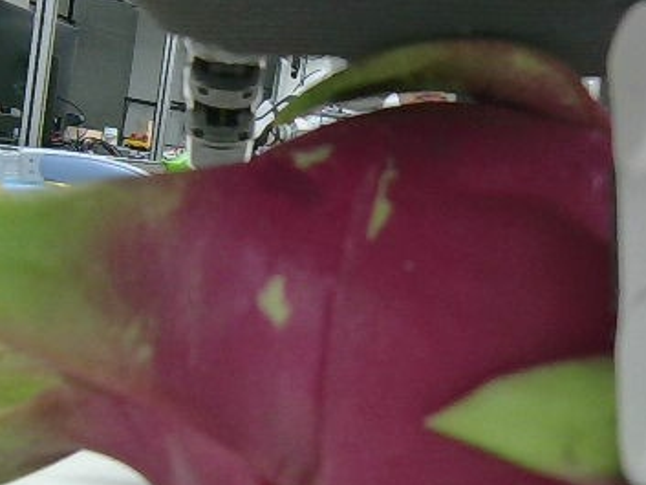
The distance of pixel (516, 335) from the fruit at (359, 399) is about 20 millimetres.
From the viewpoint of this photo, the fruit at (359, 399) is 97 millimetres away.
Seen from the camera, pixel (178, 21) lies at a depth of 109 millimetres.
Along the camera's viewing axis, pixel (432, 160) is 100 millimetres out.
